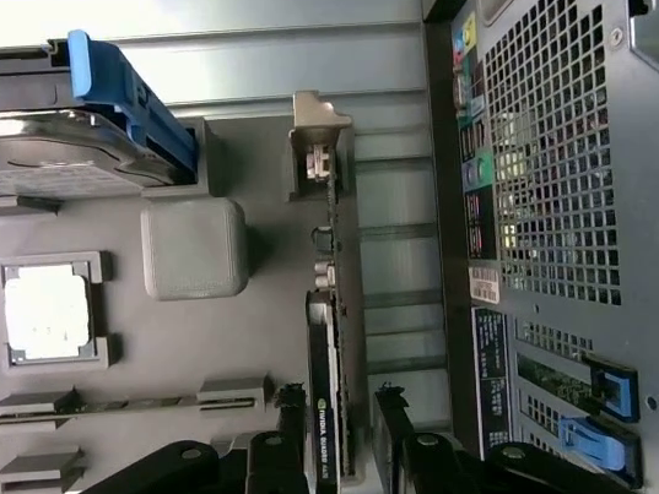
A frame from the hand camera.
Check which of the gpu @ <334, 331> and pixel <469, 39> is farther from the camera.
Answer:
pixel <469, 39>
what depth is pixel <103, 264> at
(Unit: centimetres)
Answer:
26.3 cm
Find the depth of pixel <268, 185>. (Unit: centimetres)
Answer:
27.9 cm
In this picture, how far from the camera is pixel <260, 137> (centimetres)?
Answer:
27.8 cm
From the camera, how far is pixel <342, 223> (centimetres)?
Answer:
28.4 cm
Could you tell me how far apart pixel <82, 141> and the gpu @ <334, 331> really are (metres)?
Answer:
0.119 m
